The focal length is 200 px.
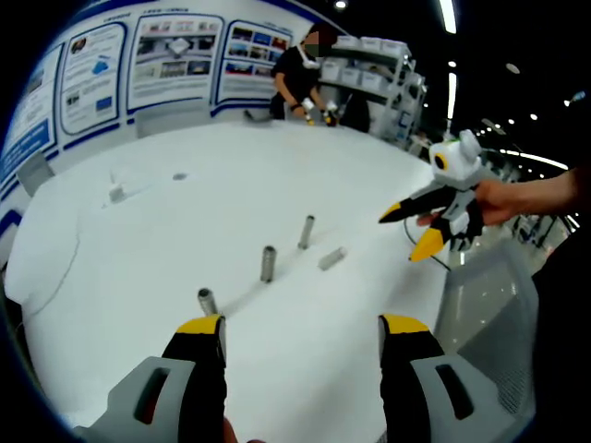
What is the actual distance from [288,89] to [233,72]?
3.407 feet

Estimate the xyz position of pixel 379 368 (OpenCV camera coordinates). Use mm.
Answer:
(93, 167, 170)

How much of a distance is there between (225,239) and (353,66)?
415.1 centimetres

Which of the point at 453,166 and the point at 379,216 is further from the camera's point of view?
the point at 379,216

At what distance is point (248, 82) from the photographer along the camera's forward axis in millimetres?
1840

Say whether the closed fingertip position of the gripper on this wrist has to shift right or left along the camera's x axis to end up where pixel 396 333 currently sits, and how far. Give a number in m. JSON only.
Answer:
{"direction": "right", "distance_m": 0.045}

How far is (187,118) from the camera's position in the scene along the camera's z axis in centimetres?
79.4

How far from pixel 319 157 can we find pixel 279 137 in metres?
0.266

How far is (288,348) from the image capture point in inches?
7.16

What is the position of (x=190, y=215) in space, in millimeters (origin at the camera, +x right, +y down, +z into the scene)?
(-194, -19, 313)

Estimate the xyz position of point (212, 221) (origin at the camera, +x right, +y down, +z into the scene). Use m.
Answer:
(-0.148, -0.009, 0.314)

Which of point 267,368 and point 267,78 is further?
point 267,78

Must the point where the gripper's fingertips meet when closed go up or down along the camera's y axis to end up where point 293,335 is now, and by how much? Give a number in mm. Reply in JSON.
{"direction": "down", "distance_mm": 64}

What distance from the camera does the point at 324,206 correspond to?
0.418m

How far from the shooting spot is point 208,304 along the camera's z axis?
15.8 cm

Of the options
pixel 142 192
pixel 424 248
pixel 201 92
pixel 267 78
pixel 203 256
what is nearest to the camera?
pixel 424 248

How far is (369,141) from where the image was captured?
1.254 meters

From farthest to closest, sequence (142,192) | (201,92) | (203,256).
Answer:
(201,92) > (142,192) > (203,256)

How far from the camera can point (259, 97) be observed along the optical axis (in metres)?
2.089

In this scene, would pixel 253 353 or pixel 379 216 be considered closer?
pixel 253 353

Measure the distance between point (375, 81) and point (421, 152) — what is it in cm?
377.0

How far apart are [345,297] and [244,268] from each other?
0.470 ft

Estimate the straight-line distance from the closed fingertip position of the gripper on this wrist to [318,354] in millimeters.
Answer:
106

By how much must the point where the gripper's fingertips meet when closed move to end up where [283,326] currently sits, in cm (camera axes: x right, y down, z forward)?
(-2.2, 5.5, 8.6)

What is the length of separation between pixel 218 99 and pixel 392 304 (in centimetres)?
238.6

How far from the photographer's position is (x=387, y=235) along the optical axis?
0.378 meters

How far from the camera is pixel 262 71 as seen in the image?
184.7 cm
